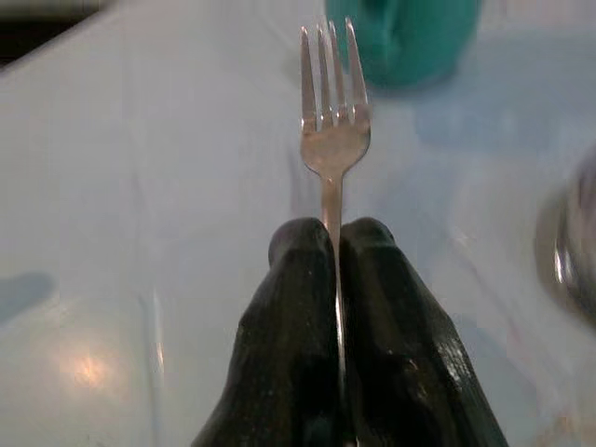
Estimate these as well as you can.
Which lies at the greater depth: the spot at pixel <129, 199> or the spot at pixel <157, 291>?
the spot at pixel <129, 199>

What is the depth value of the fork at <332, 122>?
approx. 14 cm

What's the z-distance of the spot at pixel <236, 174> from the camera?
approx. 18 cm

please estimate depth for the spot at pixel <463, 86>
approx. 20 cm

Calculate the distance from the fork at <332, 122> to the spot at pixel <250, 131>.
approx. 7 cm

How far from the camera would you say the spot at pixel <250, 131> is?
approx. 20 cm

